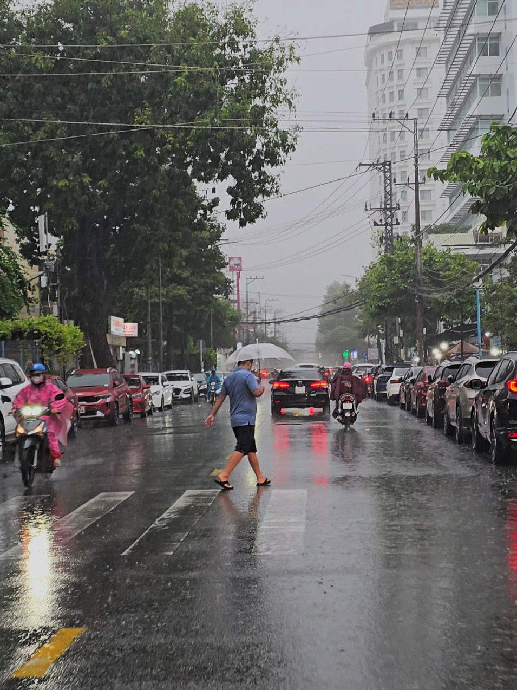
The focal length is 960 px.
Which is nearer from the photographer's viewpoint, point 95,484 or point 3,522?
point 3,522

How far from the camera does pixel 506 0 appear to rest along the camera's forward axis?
7494cm

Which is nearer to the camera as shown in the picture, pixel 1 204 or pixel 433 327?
pixel 1 204

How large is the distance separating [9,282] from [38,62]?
392 inches

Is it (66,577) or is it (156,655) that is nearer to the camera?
(156,655)

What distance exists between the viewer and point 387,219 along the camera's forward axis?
64.4 m

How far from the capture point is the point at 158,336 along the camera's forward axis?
212ft

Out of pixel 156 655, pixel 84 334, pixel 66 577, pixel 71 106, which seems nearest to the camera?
pixel 156 655

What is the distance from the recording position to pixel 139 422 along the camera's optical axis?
29.5 metres

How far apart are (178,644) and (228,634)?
0.33 m

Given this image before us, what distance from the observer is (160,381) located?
38500mm

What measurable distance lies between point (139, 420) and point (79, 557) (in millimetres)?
23388

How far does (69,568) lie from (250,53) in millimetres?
29267

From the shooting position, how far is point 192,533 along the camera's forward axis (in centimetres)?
905

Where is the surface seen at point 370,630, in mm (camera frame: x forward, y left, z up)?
(5582, -649, -1661)

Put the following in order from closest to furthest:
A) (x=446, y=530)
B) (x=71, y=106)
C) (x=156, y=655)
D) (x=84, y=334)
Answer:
(x=156, y=655) → (x=446, y=530) → (x=71, y=106) → (x=84, y=334)

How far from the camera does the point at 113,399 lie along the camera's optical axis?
2766cm

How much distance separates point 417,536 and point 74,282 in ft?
107

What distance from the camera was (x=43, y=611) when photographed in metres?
6.30

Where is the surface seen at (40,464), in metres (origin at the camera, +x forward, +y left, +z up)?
(13.68, 3.11, -1.70)

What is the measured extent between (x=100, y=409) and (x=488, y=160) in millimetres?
15141

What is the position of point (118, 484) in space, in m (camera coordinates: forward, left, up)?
(13.20, 1.93, -1.92)

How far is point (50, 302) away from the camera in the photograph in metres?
40.1
